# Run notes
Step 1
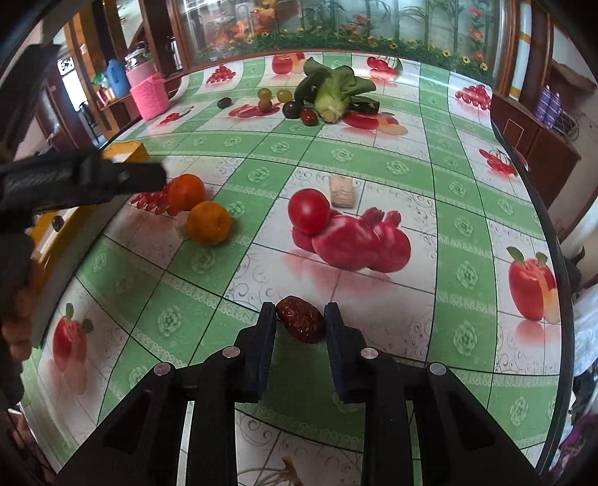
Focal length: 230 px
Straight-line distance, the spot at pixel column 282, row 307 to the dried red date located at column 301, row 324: 1.3cm.
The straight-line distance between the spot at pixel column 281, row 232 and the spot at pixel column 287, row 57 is 43.2cm.
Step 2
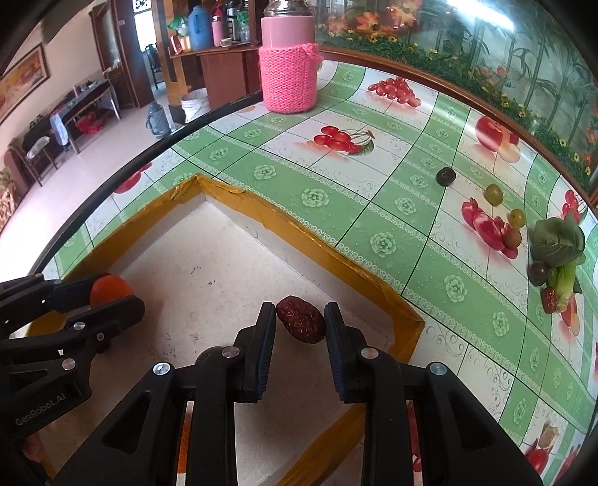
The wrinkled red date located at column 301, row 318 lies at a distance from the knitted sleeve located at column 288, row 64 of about 27.4cm.
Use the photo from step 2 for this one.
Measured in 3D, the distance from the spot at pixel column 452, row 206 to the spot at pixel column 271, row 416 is 23.2cm.
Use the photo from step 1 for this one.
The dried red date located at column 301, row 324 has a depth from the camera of 11.3cm.
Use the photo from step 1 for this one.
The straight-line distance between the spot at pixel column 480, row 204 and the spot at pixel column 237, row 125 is 31.2cm.
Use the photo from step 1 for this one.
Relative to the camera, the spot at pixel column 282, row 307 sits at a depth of 11.9cm.
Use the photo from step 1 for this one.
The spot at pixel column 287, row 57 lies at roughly 35.6cm from the camera.
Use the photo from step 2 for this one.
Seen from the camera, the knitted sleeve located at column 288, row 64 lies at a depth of 20.9cm.
